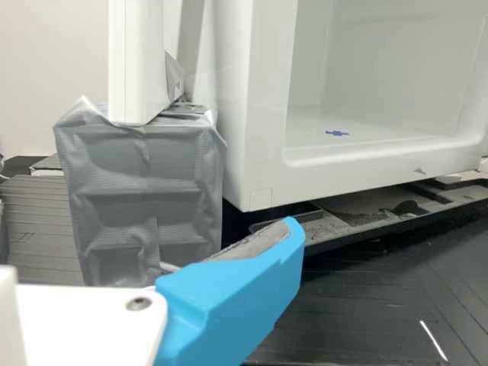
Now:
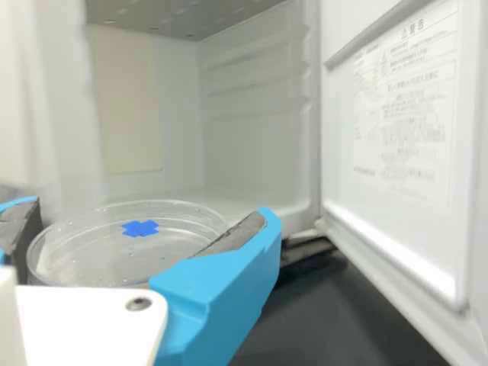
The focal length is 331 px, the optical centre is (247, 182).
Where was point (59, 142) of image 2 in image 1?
[259, 12]
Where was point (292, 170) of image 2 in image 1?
[464, 94]
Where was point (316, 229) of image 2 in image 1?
[479, 171]
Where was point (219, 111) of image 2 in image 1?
[360, 14]
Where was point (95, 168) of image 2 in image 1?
[289, 56]
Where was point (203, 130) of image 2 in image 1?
[331, 38]
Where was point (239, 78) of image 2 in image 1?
out of view
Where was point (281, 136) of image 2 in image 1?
[457, 49]
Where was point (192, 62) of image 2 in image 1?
out of view
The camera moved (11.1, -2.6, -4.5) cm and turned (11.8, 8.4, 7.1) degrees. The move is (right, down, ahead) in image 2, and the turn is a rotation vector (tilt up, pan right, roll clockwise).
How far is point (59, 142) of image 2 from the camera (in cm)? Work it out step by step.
In image 1: (259, 12)
Lens distortion: small
With the camera's turn undone = (259, 12) rotated by (-11.8, -8.4, -7.1) degrees = (196, 92)
Shift in x = 196 - 59 = 137 px
Pixels from centre = 196 - 247 = -51 px
Depth = (focal length * move right - pixels from centre * move ahead) / shift = (331 * 11.1 - (-51) * (-4.5)) / 137 = (3674.1 - 229.5) / 137 = 3444.6 / 137 = 25.1 cm
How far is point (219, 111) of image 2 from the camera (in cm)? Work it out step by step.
In image 1: (360, 14)
Lens distortion: small
With the camera's turn undone = (360, 14) rotated by (-11.8, -8.4, -7.1) degrees = (286, 88)
Shift in x = 286 - 219 = 67 px
Pixels from centre = 286 - 247 = 39 px
Depth = (focal length * move right - pixels from centre * move ahead) / shift = (331 * 11.1 - 39 * (-4.5)) / 67 = (3674.1 - (-175.5)) / 67 = 3849.6 / 67 = 57.5 cm
